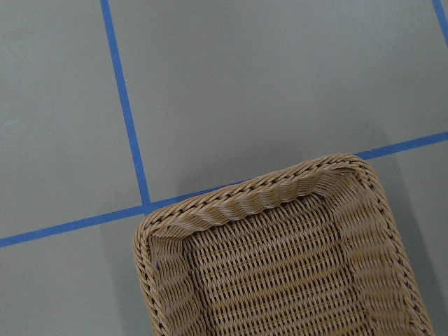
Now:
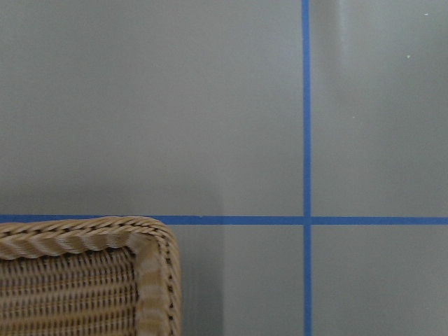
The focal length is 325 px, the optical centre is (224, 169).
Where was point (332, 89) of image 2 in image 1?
out of view
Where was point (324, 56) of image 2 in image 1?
out of view
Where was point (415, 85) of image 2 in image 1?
out of view
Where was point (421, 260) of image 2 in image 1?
out of view
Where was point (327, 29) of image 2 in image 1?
out of view
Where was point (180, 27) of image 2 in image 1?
out of view
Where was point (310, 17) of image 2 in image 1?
out of view
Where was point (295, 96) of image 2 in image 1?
[446, 3]
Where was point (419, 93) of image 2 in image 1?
out of view
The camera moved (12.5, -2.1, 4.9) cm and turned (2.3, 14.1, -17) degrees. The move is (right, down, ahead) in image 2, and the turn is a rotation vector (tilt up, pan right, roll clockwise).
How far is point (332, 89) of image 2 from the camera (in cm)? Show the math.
Match in image 1: out of view, so can't triangulate
Depth by eye ≈ 43.6 cm
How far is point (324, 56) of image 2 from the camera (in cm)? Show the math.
Match in image 1: out of view, so can't triangulate
Depth by eye ≈ 43.9 cm
